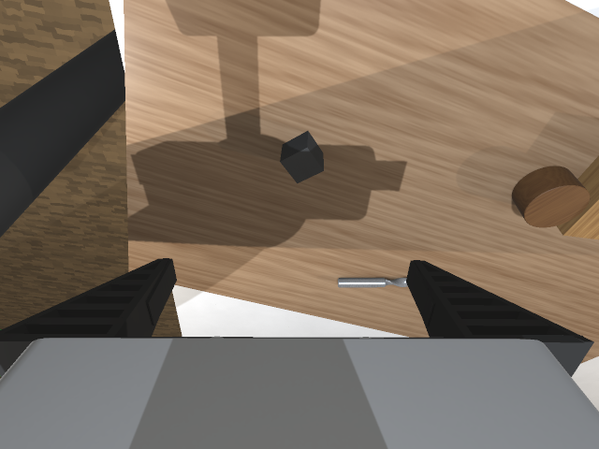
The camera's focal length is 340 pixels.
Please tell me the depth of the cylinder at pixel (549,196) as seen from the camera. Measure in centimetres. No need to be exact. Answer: 26cm
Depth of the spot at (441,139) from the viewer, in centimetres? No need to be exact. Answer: 26cm
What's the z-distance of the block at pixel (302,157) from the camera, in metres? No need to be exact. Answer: 0.25m
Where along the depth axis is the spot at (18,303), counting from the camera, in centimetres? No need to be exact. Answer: 171cm
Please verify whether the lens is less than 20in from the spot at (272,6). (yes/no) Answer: Yes
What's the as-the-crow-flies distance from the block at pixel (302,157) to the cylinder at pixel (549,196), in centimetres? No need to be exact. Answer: 20cm
